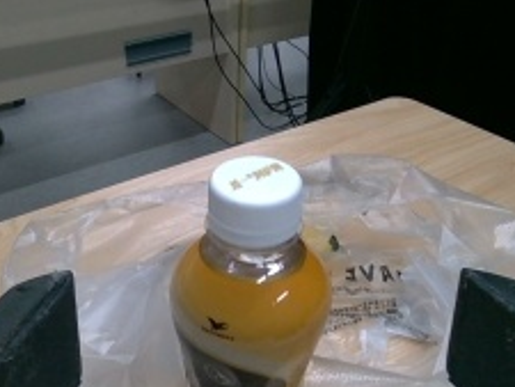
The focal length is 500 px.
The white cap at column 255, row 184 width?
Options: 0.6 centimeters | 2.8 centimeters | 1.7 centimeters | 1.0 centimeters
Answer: 2.8 centimeters
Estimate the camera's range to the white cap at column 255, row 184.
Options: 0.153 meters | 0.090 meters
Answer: 0.153 meters
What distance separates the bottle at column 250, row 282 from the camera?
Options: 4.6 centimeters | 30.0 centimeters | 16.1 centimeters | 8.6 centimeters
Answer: 16.1 centimeters
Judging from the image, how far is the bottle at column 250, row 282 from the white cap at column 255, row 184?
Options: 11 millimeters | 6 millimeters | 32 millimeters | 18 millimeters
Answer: 32 millimeters
